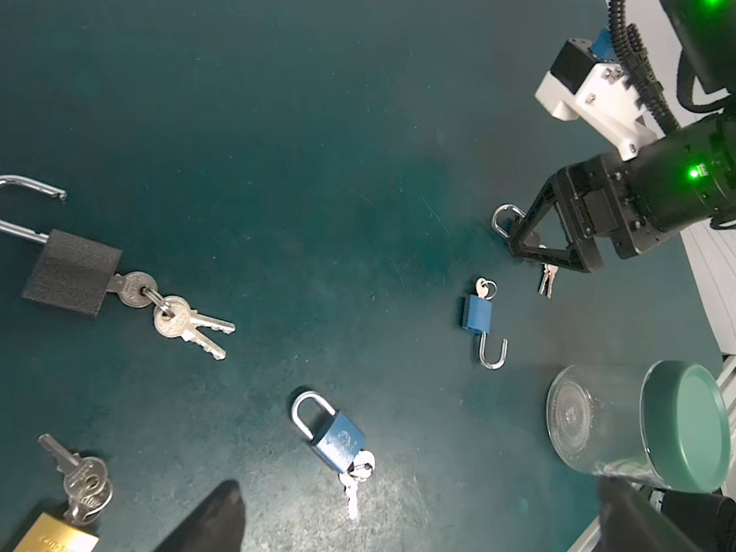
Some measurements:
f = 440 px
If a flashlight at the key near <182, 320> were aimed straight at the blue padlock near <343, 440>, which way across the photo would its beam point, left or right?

right

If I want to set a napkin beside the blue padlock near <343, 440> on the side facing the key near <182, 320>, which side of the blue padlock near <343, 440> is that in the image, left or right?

left

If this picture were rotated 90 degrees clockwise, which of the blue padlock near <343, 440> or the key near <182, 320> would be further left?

the blue padlock

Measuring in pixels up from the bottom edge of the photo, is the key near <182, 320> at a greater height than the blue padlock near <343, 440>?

yes

